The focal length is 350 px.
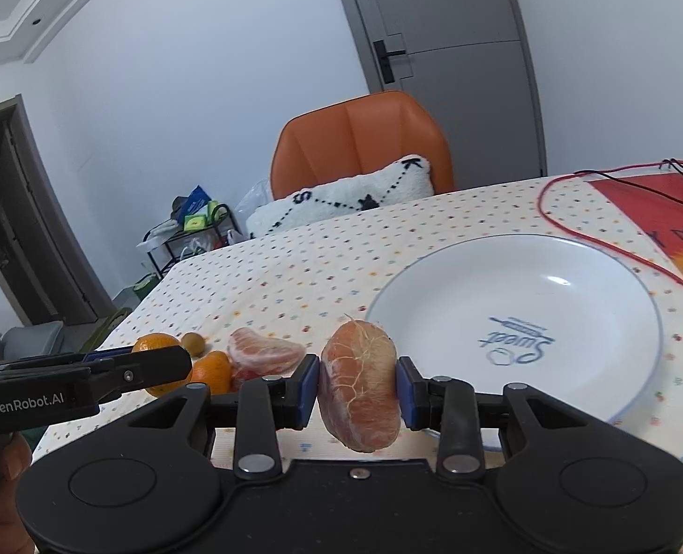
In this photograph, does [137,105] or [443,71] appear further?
[137,105]

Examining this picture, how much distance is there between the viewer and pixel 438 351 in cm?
24.7

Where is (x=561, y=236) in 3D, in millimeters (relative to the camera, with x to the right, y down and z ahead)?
(239, -45, 325)

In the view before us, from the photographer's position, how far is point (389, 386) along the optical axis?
118mm

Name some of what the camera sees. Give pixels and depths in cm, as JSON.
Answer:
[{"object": "white plate", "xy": [584, 270], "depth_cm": 23.0}]

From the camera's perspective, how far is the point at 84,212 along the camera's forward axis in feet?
7.358

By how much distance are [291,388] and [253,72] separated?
6.495 ft

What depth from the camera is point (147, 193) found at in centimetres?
211.2

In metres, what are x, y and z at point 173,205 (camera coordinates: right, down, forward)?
(-1.098, -0.464, 2.062)

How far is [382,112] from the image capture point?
874 millimetres

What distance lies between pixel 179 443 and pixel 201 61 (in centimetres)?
215.6

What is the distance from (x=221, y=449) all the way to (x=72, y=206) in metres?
2.941

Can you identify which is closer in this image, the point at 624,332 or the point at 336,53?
the point at 624,332

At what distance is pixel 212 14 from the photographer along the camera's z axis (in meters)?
1.450

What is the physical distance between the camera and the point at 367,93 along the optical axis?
64.63 inches

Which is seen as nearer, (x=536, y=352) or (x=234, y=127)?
(x=536, y=352)

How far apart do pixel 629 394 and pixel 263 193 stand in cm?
180.1

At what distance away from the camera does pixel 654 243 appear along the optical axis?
0.251 m
